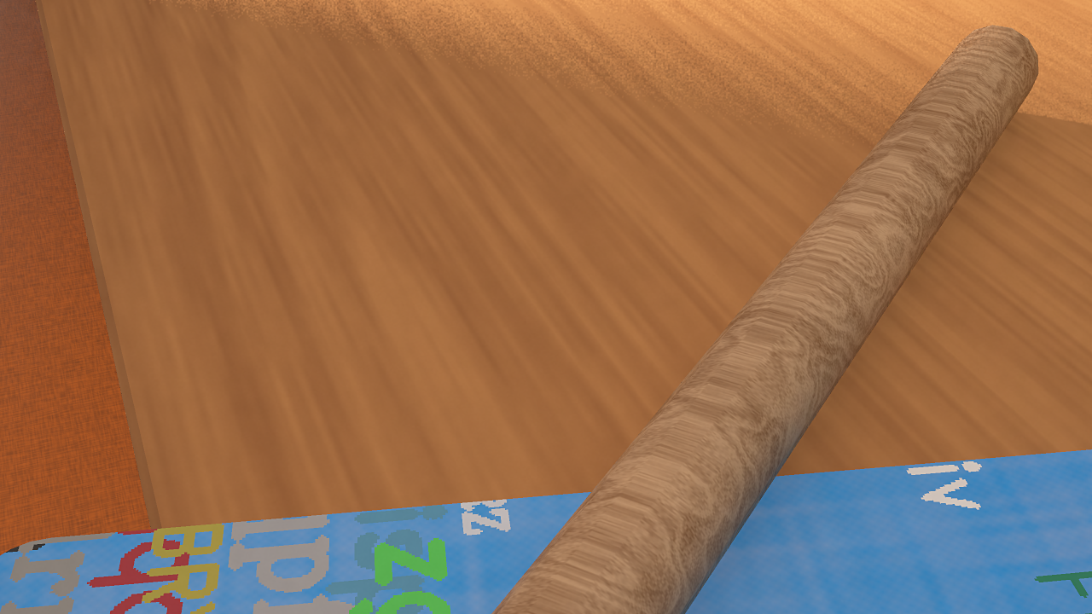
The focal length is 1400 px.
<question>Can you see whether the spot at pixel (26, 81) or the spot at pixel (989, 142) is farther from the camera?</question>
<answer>the spot at pixel (26, 81)</answer>
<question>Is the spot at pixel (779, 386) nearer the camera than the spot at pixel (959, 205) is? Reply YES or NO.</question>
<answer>YES</answer>
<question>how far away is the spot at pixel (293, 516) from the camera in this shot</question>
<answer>approx. 0.269 m</answer>
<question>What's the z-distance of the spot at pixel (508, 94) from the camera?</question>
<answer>approx. 0.434 m</answer>
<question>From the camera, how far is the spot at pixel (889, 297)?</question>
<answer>approx. 0.306 m</answer>
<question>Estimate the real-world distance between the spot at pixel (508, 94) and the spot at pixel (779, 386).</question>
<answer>approx. 0.197 m</answer>
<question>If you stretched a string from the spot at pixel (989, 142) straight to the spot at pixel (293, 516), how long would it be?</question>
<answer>approx. 0.210 m</answer>
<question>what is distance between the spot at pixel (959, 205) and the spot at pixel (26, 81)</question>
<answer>approx. 2.282 m</answer>
